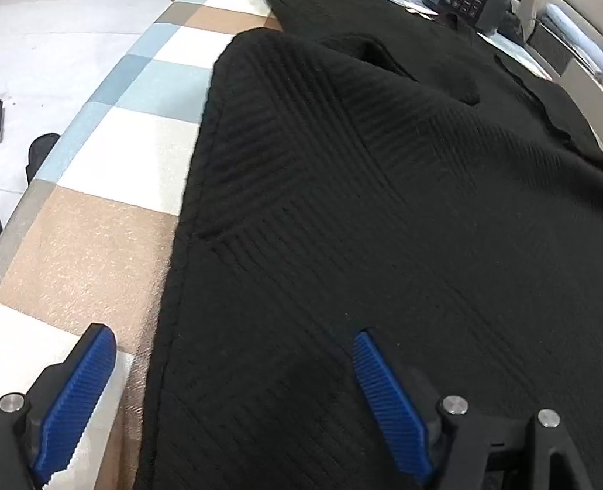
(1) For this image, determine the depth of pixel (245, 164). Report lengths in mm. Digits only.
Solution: 148
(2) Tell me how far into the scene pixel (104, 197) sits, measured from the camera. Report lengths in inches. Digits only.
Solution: 5.9
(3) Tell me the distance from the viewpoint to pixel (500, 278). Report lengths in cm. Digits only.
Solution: 17.7
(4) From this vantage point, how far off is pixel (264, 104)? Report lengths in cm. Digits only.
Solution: 16.1
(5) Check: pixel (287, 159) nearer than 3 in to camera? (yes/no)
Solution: no
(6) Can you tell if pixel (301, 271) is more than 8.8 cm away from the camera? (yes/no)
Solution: yes
